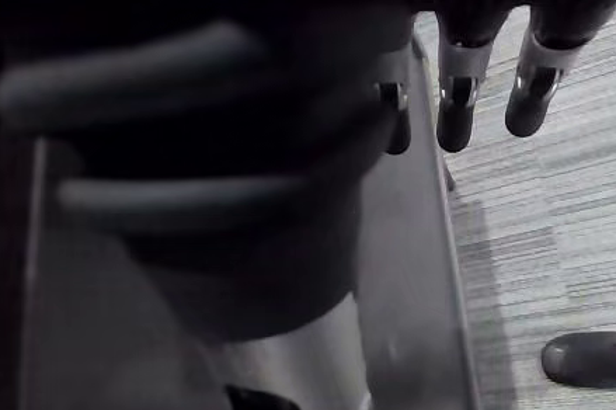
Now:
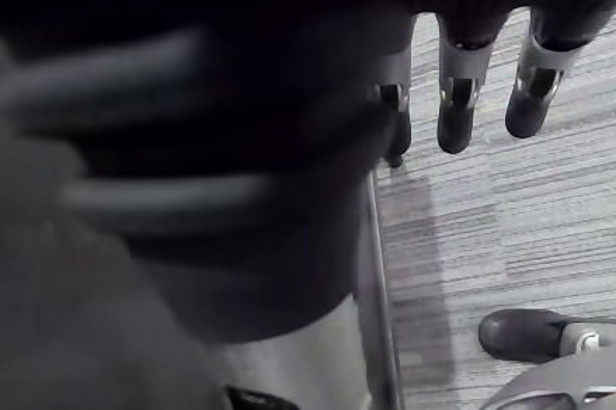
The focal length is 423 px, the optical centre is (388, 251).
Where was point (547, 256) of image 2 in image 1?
[611, 278]
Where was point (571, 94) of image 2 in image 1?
out of view
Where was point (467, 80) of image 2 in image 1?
on the gripper
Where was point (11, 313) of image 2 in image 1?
hidden
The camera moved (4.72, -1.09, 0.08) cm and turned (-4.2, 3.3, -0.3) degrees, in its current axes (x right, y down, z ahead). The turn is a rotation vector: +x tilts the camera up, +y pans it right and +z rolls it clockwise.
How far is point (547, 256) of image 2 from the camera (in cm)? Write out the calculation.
Same point in image 1: (611, 278)
Lens distortion: small
Without the rotation = (611, 278) rotated by (4.2, -3.3, 0.3) degrees = (580, 248)
Parallax in x = 580 - 547 = 33 px
Pixels from centre = 580 - 388 = 192 px
Depth = (focal length · move right - pixels from centre · move ahead) / parallax = (423 · 4.72 - 192 · 0.08) / 33 = (1996.56 - 15.36) / 33 = 1981.2 / 33 = 60.0 cm
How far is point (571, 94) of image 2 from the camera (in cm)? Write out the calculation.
Same point in image 1: out of view, so can't triangulate
Depth ≈ 62.7 cm
